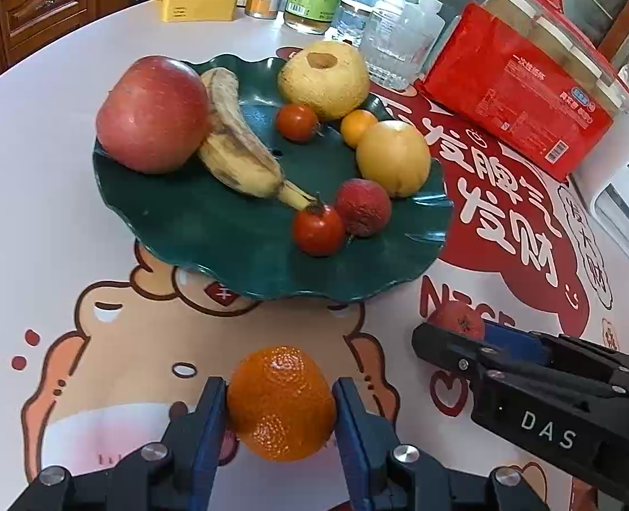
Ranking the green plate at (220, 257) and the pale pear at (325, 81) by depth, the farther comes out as the pale pear.
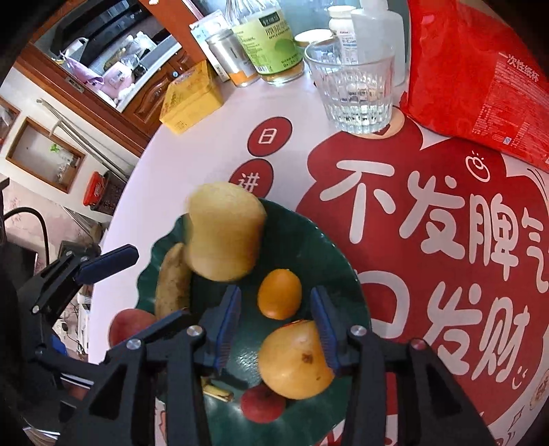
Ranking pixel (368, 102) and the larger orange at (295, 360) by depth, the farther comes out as pixel (368, 102).
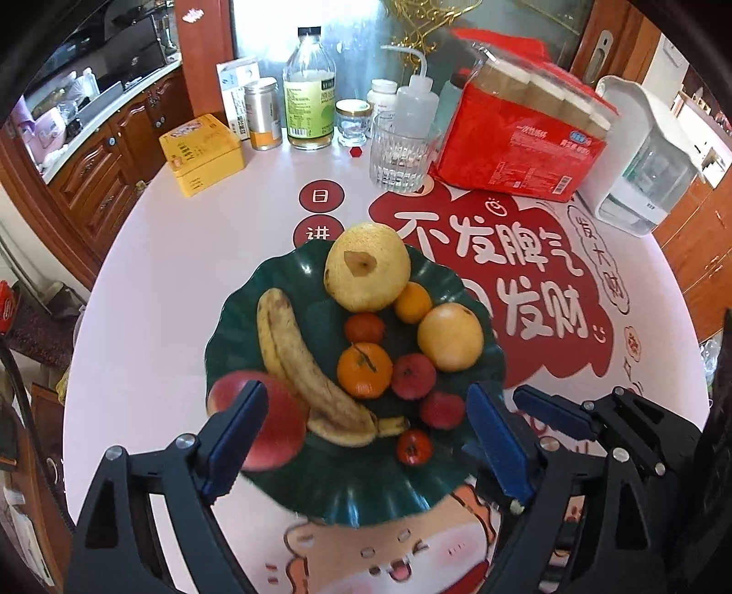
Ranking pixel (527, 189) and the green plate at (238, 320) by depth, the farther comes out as pixel (527, 189).
